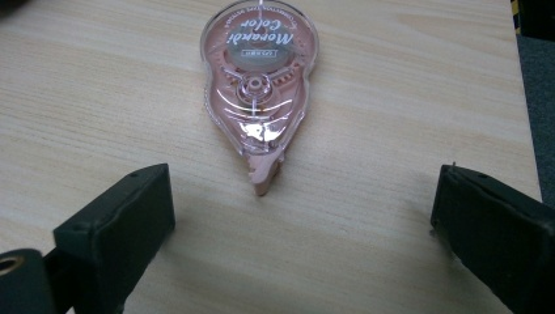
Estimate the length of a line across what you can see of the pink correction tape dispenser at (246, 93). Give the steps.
True size ≈ 4.0 cm
Endpoints: (207, 86), (307, 105)
Apparent size = √((307 - 207)² + (105 - 86)²) = 102 px
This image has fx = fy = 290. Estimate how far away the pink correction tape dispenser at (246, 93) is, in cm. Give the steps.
Depth = focal length × true size / apparent size = 290 × 4.0 / 102 = 11.4 cm
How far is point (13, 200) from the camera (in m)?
0.10
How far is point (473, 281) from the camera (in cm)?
9.1
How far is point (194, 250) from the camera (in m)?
0.10
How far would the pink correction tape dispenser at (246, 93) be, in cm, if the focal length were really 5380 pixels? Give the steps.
Depth = focal length × true size / apparent size = 5380 × 4.0 / 102 = 211.0 cm
